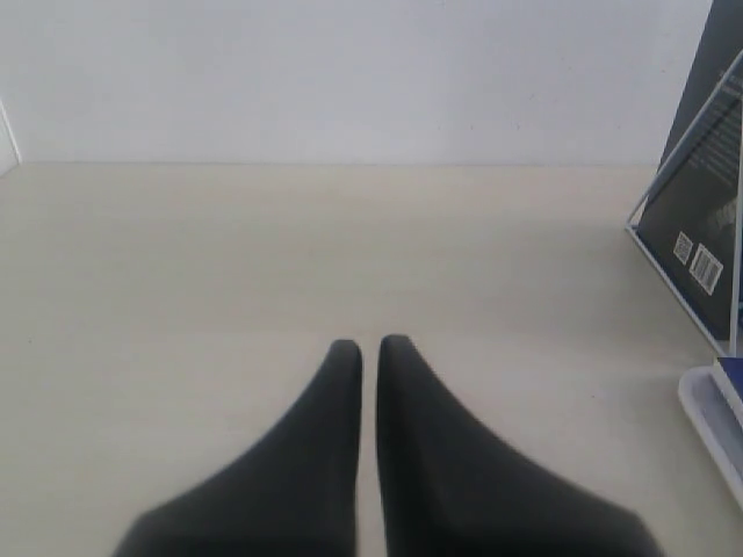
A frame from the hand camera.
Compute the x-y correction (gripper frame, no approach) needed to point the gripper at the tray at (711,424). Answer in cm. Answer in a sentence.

In the gripper's frame, pointing the fingers straight at the tray at (711,424) calls for a shift of 20.1 cm to the right and 14.3 cm down.

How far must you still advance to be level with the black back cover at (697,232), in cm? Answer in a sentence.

The fingertips would draw level with the black back cover at (697,232) after a forward move of 31.5 cm.

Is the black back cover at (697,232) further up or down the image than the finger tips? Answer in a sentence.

The black back cover at (697,232) is further up in the image.

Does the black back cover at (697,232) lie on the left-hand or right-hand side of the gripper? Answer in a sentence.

In the photo, the black back cover at (697,232) is found to the right of the gripper.

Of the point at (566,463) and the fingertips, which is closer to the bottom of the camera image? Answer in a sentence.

The point at (566,463) is nearer the bottom of the camera image than the fingertips.

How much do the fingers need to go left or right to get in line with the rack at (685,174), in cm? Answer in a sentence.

The left/right displacement of the rack at (685,174) relative to the tool tip is 24.9 cm to the right.

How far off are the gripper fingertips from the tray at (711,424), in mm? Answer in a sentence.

The gap from the gripper tips to the tray at (711,424) is around 308 mm.

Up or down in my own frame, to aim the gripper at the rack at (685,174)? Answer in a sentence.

In gripper coordinates, the vertical direction toward the rack at (685,174) is down.

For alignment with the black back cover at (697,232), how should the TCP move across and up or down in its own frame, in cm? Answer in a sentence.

The sideways and vertical offset from the gripper's axis to the black back cover at (697,232) is 24.7 cm to the right and 6.7 cm down.

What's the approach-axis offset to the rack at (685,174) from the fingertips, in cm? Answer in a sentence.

The approach-axis offset between the TCP and the rack at (685,174) is 35.0 cm.

